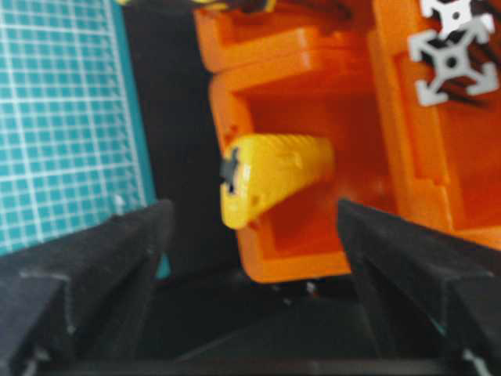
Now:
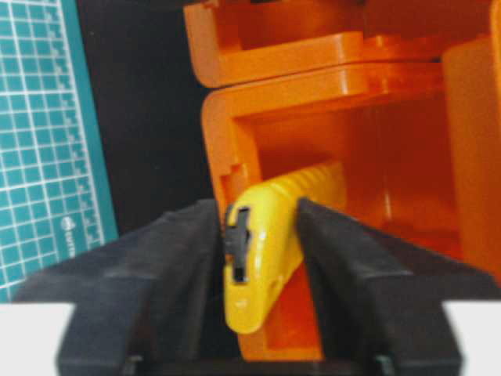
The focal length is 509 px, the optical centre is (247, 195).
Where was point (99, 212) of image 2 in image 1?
[142, 193]
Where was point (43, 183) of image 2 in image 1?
[100, 168]
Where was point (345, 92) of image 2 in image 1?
[309, 67]
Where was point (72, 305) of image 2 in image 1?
moved
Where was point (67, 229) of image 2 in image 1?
[118, 205]
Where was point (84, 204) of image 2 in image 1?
[131, 186]
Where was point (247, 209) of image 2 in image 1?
[238, 148]
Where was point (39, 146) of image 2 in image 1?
[97, 140]
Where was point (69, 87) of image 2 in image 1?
[119, 95]
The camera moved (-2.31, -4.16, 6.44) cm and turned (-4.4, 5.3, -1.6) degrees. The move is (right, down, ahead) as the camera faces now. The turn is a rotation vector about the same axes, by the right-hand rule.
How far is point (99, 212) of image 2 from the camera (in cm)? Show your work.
In image 1: (142, 193)
Lens distortion: small
Without the rotation = (142, 193) rotated by (4.4, -5.3, 1.6) degrees = (92, 150)
Disparity in y = 150 - 212 = -62 px
Pixels from centre = 150 - 195 = -45 px
Depth = (focal length × move down - pixels from centre × move ahead) / disparity = (509 × (-4.16) - (-45) × 6.44) / (-62) = (-2117.44 - (-289.8)) / (-62) = -1827.64 / (-62) = 29.5 cm
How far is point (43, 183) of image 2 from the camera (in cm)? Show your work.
In image 1: (100, 168)
Lens distortion: small
Without the rotation = (100, 168) rotated by (4.4, -5.3, 1.6) degrees = (47, 122)
Disparity in y = 122 - 183 = -61 px
Pixels from centre = 122 - 195 = -73 px
Depth = (focal length × move down - pixels from centre × move ahead) / disparity = (509 × (-4.16) - (-73) × 6.44) / (-61) = (-2117.44 - (-470.12)) / (-61) = -1647.32 / (-61) = 27.0 cm
